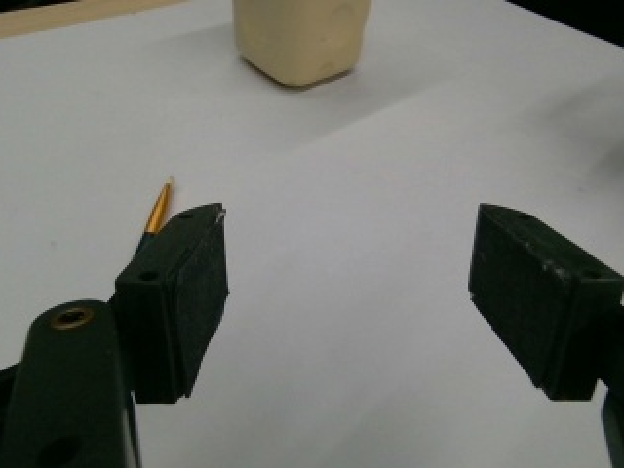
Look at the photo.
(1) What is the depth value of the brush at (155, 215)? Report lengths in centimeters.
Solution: 21.6 centimeters
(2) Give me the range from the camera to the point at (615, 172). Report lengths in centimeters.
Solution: 29.2 centimeters
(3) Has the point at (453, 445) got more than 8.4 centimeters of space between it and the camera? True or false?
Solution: true
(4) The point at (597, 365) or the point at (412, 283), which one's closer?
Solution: the point at (597, 365)
